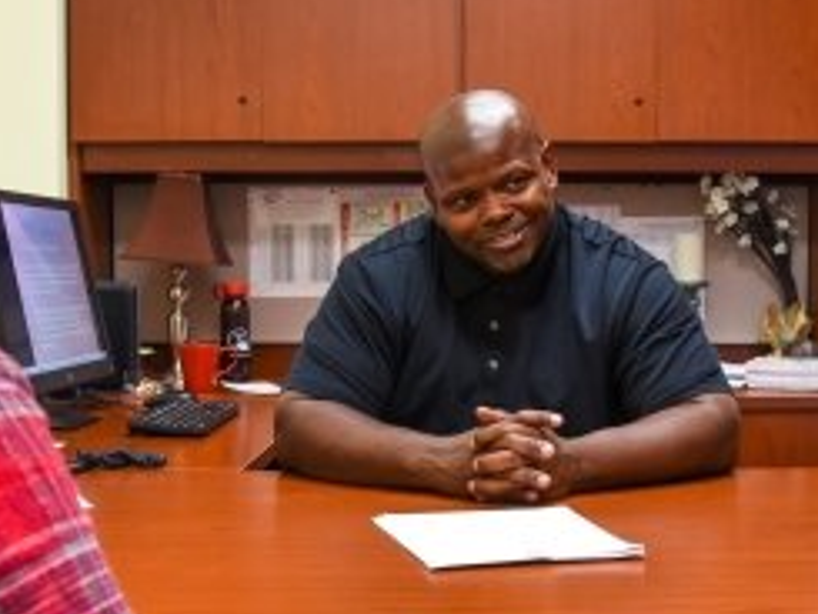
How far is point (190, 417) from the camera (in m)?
2.551
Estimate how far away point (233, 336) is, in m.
3.652
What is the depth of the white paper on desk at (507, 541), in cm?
145.7
